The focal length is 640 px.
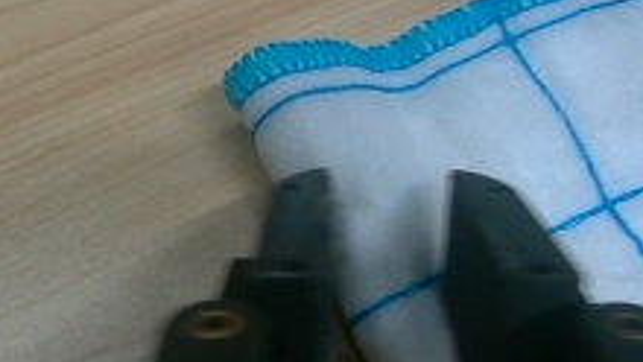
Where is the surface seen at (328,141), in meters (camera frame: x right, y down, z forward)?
(0.001, -0.006, 0.099)

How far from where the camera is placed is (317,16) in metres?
0.14

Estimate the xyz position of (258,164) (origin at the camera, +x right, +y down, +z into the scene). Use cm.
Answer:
(-1.2, -0.3, 11.8)

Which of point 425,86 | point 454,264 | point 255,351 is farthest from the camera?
point 425,86

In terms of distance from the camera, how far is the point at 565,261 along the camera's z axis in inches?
2.93

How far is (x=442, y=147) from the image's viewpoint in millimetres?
107

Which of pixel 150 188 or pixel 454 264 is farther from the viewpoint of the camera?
pixel 150 188

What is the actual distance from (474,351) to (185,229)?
0.06 metres

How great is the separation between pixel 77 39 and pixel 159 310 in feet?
0.19

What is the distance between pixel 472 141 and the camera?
109 millimetres

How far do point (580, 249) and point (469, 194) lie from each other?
0.03 m

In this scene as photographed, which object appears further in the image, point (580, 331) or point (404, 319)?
point (404, 319)

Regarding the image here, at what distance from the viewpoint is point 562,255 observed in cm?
7.6

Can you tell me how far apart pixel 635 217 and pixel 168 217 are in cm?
8.1

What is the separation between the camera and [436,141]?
0.11 metres

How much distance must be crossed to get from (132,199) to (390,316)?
0.05 m

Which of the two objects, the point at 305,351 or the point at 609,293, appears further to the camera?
the point at 609,293

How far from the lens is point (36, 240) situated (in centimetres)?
10.8

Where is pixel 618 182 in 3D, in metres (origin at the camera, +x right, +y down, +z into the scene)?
(0.052, 0.000, 0.110)

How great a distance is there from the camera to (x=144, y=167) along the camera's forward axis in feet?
0.38

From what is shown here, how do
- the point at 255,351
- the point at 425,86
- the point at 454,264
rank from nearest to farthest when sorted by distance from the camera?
1. the point at 255,351
2. the point at 454,264
3. the point at 425,86

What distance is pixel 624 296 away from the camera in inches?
3.93

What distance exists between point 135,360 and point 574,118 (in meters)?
0.09
